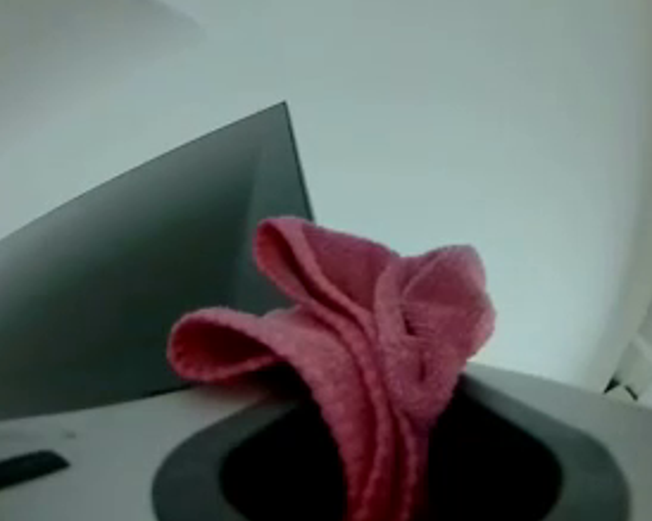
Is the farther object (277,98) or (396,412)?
(277,98)

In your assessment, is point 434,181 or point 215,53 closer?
point 215,53

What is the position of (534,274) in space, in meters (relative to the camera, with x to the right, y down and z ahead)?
(0.544, 0.057, 0.864)

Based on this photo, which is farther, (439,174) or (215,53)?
(439,174)

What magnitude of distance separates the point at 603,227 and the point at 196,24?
3.398 feet

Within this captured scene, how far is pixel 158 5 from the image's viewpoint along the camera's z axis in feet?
1.189

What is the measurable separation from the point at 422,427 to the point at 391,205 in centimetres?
55.9

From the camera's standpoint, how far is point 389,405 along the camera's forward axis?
0.315ft

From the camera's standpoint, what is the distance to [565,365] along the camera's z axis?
55.30 inches

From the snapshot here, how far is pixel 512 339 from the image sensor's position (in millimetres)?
1077

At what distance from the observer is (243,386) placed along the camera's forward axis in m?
0.098

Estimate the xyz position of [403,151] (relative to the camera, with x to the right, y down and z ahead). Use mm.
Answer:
(124, -176, 555)

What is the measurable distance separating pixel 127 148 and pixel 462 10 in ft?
1.728

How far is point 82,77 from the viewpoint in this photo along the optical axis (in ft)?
1.328

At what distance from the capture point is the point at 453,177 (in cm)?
60.6

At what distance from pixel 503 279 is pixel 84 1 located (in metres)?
0.979

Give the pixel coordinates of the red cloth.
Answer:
[362, 372]

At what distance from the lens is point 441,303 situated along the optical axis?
9.5 cm
